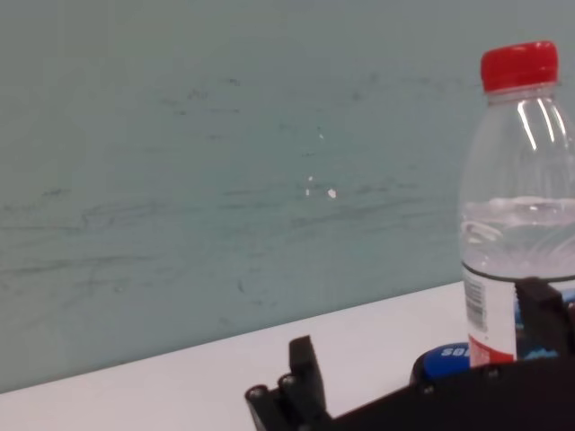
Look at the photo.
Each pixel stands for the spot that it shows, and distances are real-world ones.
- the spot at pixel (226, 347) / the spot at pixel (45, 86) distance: 0.270 meters.
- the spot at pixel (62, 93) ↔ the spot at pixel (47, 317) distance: 0.189 meters.
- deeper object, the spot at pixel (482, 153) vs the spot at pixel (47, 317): The spot at pixel (47, 317).
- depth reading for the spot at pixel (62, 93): 0.439 meters.
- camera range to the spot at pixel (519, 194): 0.241 meters.
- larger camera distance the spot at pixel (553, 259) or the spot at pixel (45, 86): The spot at pixel (45, 86).
